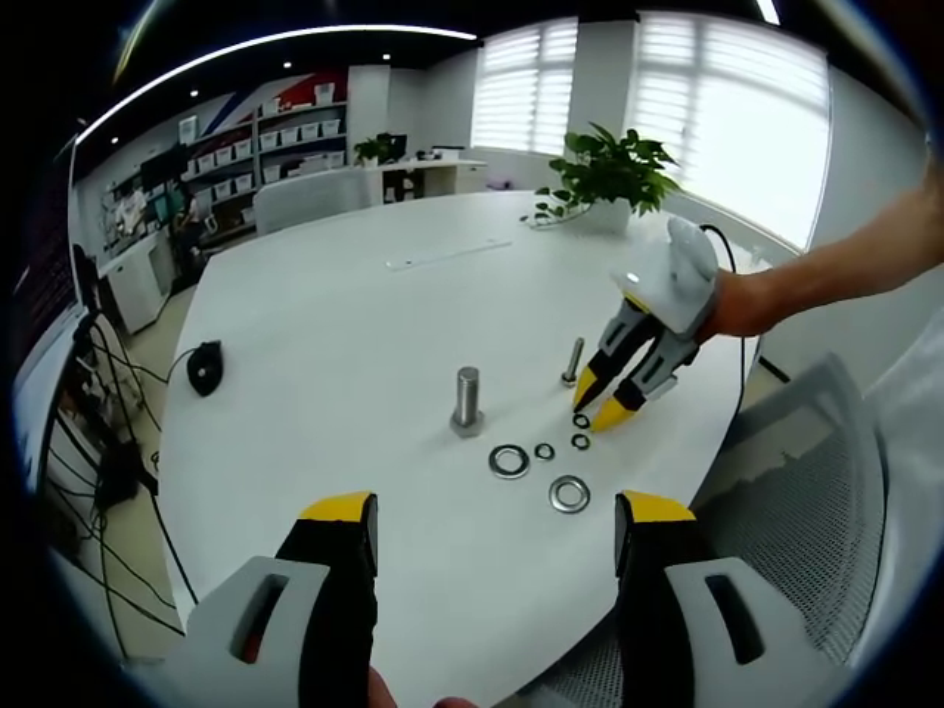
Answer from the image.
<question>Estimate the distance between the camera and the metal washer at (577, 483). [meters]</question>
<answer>0.252 meters.</answer>
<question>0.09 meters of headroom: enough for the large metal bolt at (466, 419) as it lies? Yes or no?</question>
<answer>Yes.</answer>
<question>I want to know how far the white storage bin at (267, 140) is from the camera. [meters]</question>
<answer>2.370 meters.</answer>
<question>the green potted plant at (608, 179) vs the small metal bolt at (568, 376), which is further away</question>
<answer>The green potted plant.</answer>
